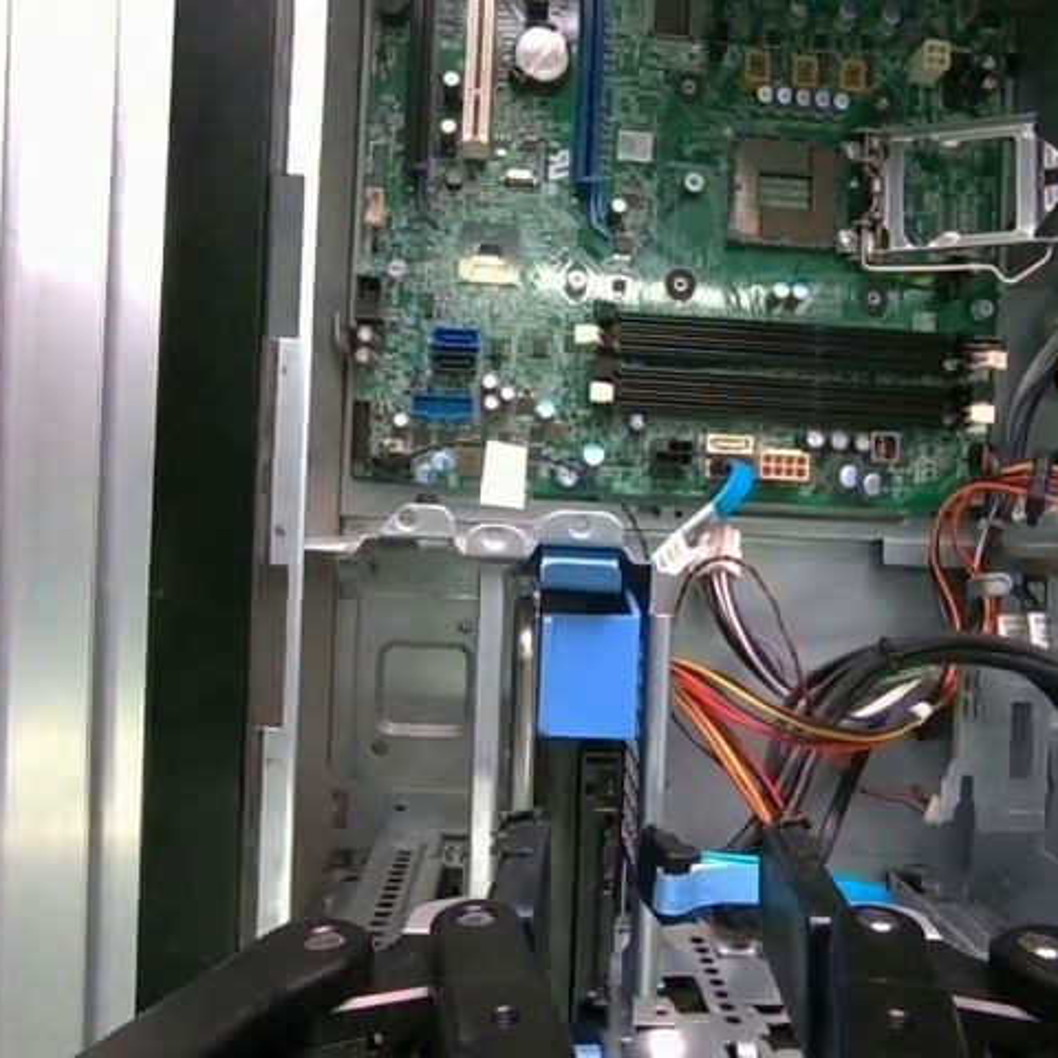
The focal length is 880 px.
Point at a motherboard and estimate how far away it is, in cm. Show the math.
Location: (618, 285)
Edge pixels: (356, 242), (981, 257)
Apparent span = √((981 - 356)² + (257 - 242)²) = 625 px
Physical span ≈ 23.3 cm
Distance = focal length × physical span / apparent span = 880 × 23.3 / 625 = 32.8 cm
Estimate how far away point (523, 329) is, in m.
0.323
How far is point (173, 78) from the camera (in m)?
0.161
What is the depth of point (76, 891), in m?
0.329
